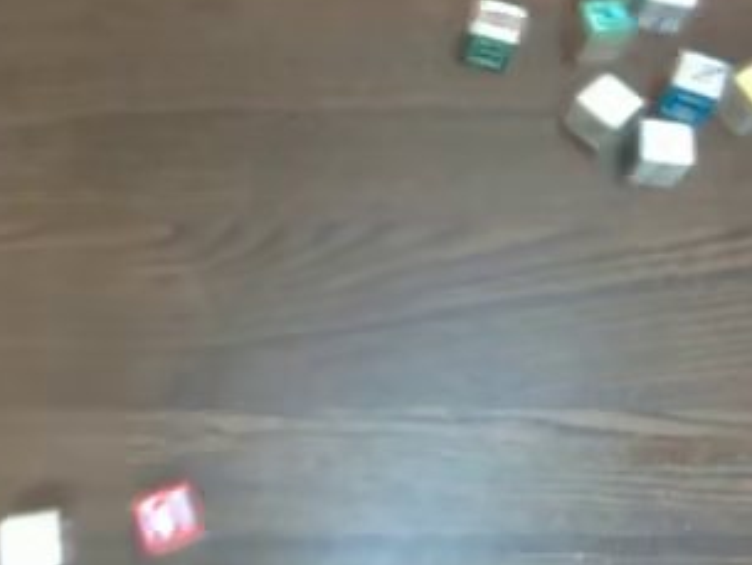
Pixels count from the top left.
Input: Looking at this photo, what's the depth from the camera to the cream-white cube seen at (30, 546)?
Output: Its depth is about 411 millimeters.
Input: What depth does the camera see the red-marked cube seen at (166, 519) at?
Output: About 414 millimeters from the camera.
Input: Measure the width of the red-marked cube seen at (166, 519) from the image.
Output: Close to 34 millimeters.
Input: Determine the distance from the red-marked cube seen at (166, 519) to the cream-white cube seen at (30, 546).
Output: Just about 71 millimeters.
